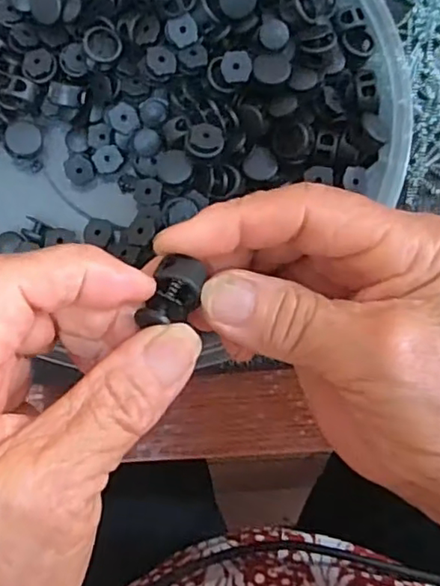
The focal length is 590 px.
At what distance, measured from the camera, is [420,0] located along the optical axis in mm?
292

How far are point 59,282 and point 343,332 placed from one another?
8.1 centimetres

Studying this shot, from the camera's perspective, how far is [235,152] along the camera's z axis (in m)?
0.26

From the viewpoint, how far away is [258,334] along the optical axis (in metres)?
0.18

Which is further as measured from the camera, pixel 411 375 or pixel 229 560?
pixel 229 560

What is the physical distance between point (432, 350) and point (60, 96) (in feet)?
0.63

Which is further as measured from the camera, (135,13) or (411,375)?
(135,13)

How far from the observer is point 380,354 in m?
0.17

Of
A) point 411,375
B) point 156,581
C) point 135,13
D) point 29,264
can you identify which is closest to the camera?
point 29,264

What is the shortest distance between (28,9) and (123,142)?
0.254 feet

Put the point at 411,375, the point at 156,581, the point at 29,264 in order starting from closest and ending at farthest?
the point at 29,264, the point at 411,375, the point at 156,581

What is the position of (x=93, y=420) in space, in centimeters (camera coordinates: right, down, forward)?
(-3.3, 3.2, 15.4)

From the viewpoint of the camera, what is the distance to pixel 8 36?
0.26 m

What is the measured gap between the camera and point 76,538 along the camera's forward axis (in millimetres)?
148

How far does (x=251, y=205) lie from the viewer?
17.4 centimetres

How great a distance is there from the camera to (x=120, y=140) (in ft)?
0.87

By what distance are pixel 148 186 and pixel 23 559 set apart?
16.9 centimetres

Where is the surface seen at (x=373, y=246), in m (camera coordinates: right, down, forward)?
(0.045, -0.014, 0.177)

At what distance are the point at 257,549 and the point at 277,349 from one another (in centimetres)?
21.7

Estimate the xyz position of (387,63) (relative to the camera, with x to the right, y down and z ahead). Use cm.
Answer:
(7.7, -10.7, 26.5)

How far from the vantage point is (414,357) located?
16.8 centimetres

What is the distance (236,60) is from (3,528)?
0.635 feet

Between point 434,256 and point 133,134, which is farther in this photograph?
point 133,134
